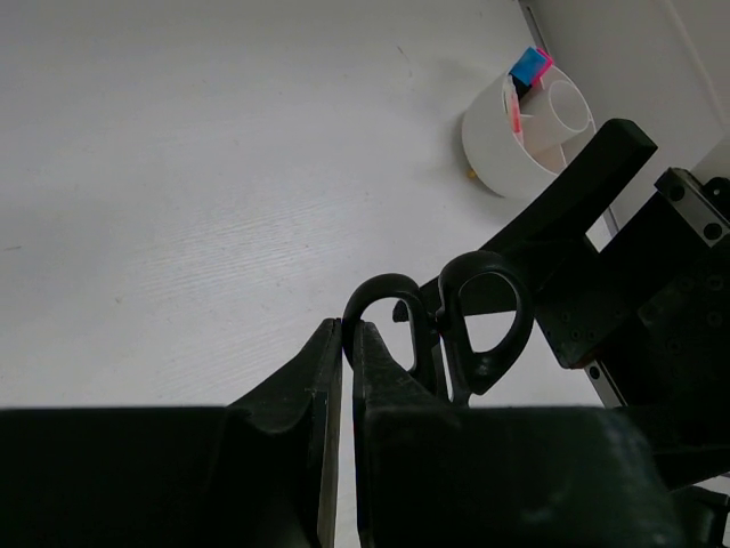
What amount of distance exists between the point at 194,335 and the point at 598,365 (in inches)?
12.26

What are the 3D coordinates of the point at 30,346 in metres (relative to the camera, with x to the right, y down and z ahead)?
(-0.252, 0.049, 0.329)

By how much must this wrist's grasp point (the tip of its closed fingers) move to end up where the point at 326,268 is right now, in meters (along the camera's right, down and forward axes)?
(-0.036, -0.028, 0.300)

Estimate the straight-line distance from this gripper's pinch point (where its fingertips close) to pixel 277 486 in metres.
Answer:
0.094

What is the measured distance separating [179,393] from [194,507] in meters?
0.371

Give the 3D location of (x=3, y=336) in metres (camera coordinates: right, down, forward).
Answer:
(-0.267, 0.041, 0.324)

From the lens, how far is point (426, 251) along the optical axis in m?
0.509

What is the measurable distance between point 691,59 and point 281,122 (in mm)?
574

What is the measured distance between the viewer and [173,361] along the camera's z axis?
1.215 ft

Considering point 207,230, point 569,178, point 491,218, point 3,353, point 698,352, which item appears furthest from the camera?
point 491,218

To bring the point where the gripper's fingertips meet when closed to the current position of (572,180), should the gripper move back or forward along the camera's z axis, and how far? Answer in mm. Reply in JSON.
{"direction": "forward", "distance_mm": 31}

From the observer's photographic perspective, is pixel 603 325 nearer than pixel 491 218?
Yes

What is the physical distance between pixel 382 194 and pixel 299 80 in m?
0.152

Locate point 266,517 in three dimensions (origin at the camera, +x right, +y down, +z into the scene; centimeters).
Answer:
(-1.3, 2.9, 5.5)

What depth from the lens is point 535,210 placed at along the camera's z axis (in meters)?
0.188

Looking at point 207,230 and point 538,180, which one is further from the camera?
point 538,180

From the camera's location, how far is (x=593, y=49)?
0.705m

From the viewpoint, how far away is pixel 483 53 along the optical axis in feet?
2.054

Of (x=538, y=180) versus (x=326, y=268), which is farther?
(x=538, y=180)

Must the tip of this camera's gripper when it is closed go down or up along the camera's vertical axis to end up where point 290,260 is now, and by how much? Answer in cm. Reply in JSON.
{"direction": "up", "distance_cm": 3.5}

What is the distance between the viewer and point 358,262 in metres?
0.467

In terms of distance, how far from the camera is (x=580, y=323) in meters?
0.202

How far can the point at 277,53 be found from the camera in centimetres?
47.7

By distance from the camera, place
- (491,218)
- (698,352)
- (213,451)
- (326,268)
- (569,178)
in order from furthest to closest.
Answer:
(491,218) > (326,268) > (569,178) > (698,352) > (213,451)

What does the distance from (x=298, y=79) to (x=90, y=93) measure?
20.0 centimetres

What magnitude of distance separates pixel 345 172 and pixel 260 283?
0.510ft

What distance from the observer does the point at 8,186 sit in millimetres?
344
